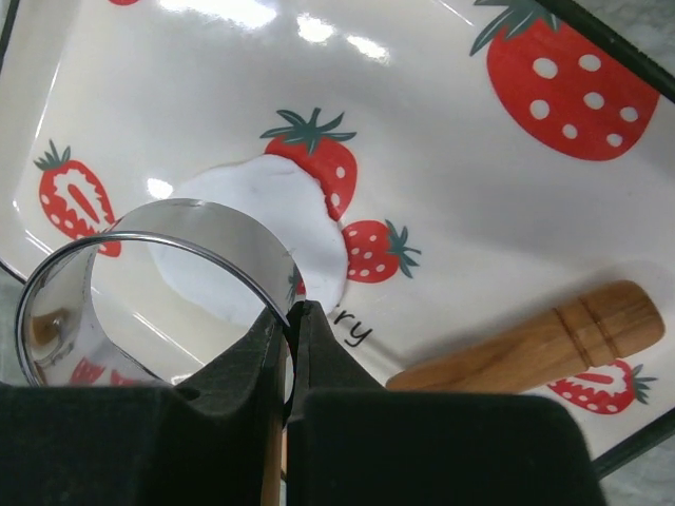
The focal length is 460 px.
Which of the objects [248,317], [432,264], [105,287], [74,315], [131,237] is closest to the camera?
[131,237]

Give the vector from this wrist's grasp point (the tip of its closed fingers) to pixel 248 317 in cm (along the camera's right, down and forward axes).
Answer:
(-3.5, 1.7, 9.7)

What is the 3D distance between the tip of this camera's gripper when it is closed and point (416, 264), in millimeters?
87

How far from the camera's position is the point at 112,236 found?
0.401 ft

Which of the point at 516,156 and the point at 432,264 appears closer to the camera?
the point at 516,156

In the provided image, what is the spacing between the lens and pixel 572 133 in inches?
7.33

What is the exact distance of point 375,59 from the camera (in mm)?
192

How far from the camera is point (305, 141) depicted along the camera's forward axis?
21.0 cm

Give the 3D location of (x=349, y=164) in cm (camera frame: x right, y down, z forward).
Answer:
(0.5, -4.0, 20.9)

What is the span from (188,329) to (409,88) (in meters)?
0.18

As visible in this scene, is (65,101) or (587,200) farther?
(65,101)

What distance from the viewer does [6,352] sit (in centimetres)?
31.2

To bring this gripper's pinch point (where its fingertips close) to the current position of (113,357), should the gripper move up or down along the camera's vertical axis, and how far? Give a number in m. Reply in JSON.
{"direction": "down", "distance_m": 0.022}

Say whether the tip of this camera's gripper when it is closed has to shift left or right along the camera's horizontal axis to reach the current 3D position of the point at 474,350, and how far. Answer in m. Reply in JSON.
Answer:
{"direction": "right", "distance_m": 0.074}

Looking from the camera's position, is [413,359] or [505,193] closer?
[505,193]

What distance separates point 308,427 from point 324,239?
18.9 cm

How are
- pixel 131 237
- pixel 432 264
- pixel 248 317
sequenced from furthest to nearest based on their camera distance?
pixel 248 317 > pixel 432 264 > pixel 131 237

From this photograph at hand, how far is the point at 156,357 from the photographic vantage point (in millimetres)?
278

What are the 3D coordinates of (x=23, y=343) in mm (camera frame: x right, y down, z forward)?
(-92, 27, 129)

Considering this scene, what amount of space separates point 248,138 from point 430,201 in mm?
90

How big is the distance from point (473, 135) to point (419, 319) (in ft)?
0.30

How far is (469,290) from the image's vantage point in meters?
0.22

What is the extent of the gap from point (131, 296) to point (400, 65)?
195mm

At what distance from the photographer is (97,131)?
231mm

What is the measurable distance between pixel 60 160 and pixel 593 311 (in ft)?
0.89

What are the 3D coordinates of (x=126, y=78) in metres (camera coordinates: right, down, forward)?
(-0.104, -0.086, 0.218)

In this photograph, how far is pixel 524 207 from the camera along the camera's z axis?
7.88 inches
